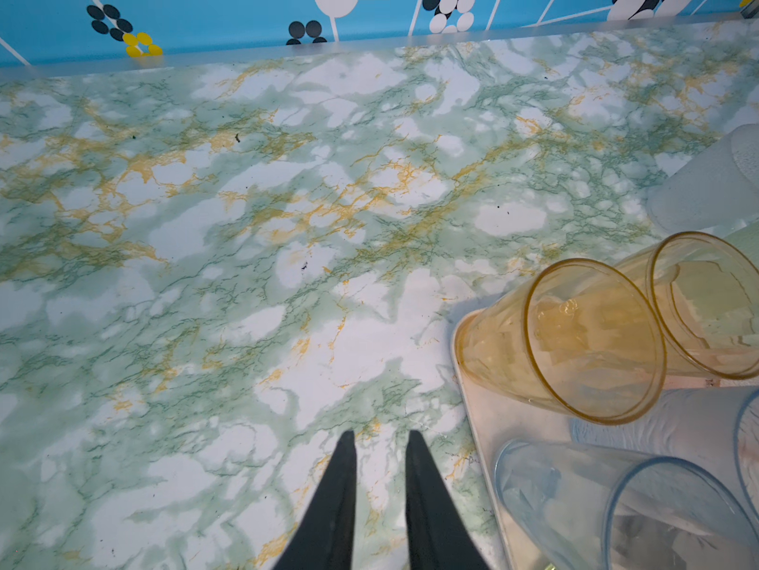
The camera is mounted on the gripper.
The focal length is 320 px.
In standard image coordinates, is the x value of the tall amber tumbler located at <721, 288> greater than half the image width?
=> Yes
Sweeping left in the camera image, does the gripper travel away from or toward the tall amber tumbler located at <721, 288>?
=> Away from
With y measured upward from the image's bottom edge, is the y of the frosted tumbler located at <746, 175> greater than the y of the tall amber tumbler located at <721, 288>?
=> Yes
